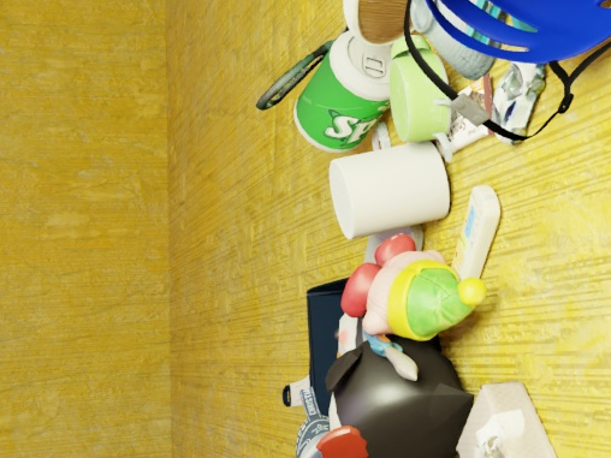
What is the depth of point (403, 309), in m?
0.928
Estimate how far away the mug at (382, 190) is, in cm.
108.6
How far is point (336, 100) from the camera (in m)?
1.166
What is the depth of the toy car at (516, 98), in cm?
90.8
